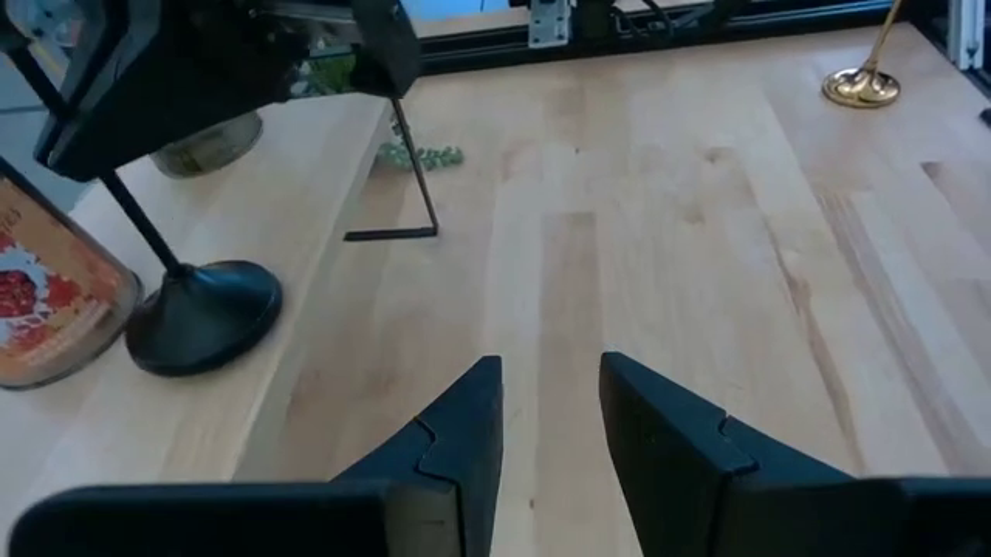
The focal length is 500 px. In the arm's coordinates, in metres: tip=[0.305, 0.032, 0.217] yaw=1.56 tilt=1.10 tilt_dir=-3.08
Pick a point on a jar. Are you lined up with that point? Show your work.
Jar: at (70, 291)
Going straight down, the gripper lands: below the image
Error right in the image ≈ -0.209 m
Error up in the image ≈ 0.085 m
Image right, in the arm's axes = (cos(yaw), sin(yaw)) = (cos(1.56), sin(1.56)) = (0.011, 1.000)
Image up, in the arm's axes = (-sin(yaw), cos(yaw)) = (-1.000, 0.011)
Move = error right × image right + error up × image up = -0.209 × (0.011, 1.000) + 0.085 × (-1.000, 0.011) = (-0.087, -0.208) m
New position = tip + move = (0.305, 0.032) + (-0.087, -0.208) = (0.218, -0.176) m
Distance to move = √((-0.087)² + (-0.208)²) = 0.225 m
Lined up (within 0.02 m)? 0.225 ≥ 0.02, so no
